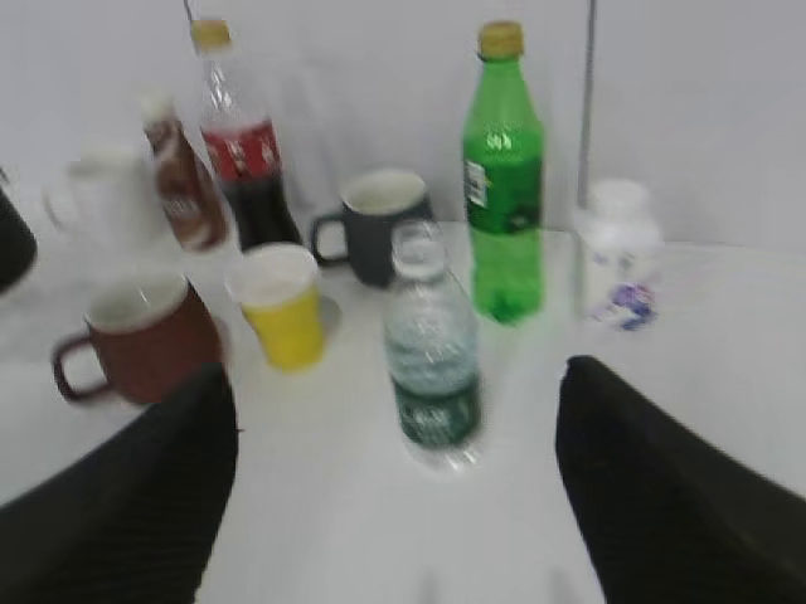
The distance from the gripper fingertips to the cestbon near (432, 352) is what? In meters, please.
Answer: 0.231
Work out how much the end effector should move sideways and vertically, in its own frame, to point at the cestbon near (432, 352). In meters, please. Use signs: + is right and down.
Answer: 0.022, 0.110
